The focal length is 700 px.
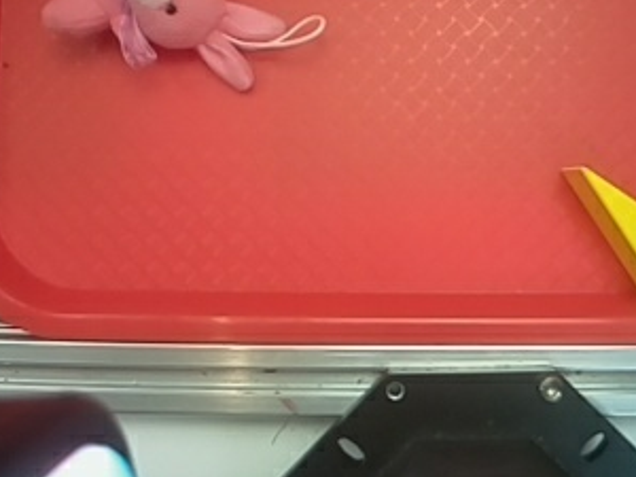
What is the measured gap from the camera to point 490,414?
0.264 meters

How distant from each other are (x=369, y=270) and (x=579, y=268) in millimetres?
86

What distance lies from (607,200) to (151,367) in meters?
0.195

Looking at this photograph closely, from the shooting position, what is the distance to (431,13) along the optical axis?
0.281m

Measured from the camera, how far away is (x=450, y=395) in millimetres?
267

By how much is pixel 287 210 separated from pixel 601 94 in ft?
0.453

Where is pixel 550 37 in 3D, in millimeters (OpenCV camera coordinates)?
(95, -83, 276)

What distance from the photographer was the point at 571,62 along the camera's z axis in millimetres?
275

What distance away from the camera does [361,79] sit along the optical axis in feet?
0.934

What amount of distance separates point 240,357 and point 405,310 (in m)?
0.070

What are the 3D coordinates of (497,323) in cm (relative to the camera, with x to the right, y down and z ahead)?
(7.1, 3.4, 27.7)

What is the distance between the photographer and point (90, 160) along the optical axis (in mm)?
298

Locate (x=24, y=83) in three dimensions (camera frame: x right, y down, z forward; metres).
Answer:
(-0.123, -0.064, 0.299)

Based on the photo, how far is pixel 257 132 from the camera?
0.290m

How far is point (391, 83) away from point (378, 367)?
116 millimetres

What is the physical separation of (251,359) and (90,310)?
0.220 feet

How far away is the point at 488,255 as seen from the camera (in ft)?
0.925

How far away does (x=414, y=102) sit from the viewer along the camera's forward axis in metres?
0.283
